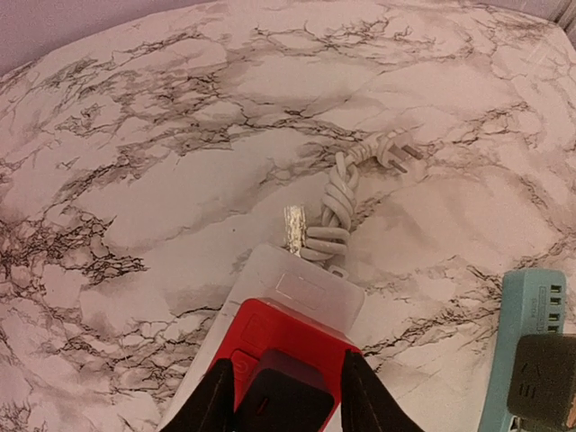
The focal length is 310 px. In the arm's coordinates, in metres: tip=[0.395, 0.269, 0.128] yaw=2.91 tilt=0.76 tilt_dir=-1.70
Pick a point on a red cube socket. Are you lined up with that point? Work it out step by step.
Red cube socket: at (265, 328)
Where the gripper would land, going straight down: (284, 370)
Error right in the picture ~ -0.011 m
Error up in the picture ~ 0.013 m
Picture right, in the arm's axes = (cos(yaw), sin(yaw)) = (cos(2.91), sin(2.91)) = (-0.973, 0.230)
Picture up, in the arm's axes = (-sin(yaw), cos(yaw)) = (-0.230, -0.973)
Move = error right * picture right + error up * picture up = -0.011 * (-0.973, 0.230) + 0.013 * (-0.230, -0.973) = (0.008, -0.015) m
New position = tip + move = (0.395, 0.269) + (0.008, -0.015) = (0.403, 0.254) m
Length of the move = sqrt(0.008**2 + (-0.015)**2) = 0.017 m
Lined up (within 0.02 m)? 0.017 < 0.02, so yes
